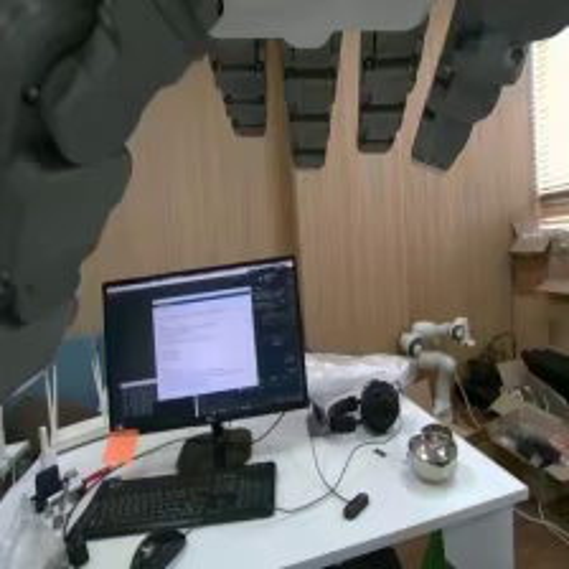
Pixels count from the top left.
Q: How long is the monitor at (204, 346) (mm)? Return JSON.
A: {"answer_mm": 538}
Q: Camera distance of the keyboard at (120, 506) (mm)? Return JSON.
A: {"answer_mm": 794}
Q: Depth reading at the monitor at (204, 346) (mm)? Return JSON.
A: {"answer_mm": 972}
